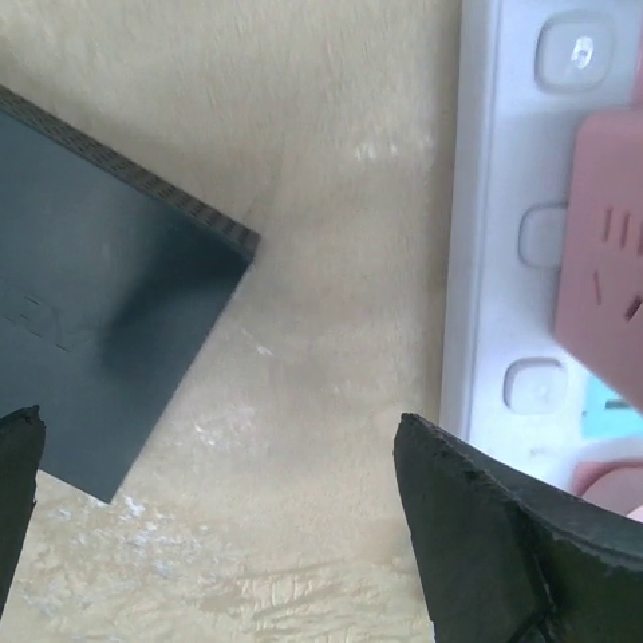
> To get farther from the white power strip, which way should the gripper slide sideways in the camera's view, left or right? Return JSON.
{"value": "left"}
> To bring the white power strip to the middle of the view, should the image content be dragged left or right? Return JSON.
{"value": "left"}
